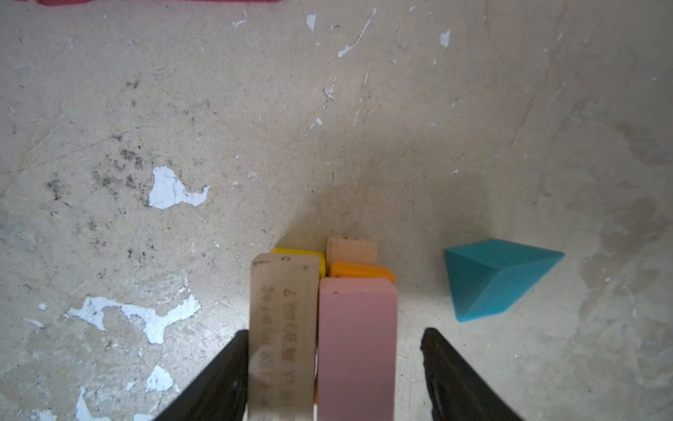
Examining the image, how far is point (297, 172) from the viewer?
0.418 ft

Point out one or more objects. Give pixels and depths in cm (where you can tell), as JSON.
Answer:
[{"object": "yellow block", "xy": [297, 252]}, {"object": "teal wedge", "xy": [491, 281], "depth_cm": 9.9}, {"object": "pink rectangular block", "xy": [356, 328], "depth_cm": 8.7}, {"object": "orange block", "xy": [360, 271], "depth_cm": 10.5}, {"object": "plain wood rectangular block", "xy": [283, 328], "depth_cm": 8.6}]

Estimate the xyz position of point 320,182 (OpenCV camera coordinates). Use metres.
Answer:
(-0.008, -0.013, 0.128)

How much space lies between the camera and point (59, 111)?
122 millimetres

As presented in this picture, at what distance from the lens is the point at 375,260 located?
116 millimetres

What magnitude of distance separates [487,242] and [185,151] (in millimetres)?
167

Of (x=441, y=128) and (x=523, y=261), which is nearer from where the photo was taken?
(x=523, y=261)

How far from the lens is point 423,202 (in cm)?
13.0

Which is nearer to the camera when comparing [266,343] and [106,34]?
[266,343]

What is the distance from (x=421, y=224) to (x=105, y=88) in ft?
0.59

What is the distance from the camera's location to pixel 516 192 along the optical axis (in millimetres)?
132

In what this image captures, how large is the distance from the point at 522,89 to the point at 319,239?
0.14 metres

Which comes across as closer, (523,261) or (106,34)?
(523,261)

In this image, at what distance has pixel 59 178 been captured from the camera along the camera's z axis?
12.3 centimetres

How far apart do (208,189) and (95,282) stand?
76 millimetres

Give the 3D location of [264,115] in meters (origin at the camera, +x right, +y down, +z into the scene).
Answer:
(-0.038, -0.046, 0.125)

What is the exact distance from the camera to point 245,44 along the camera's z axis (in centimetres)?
12.3

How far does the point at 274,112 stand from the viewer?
0.12m
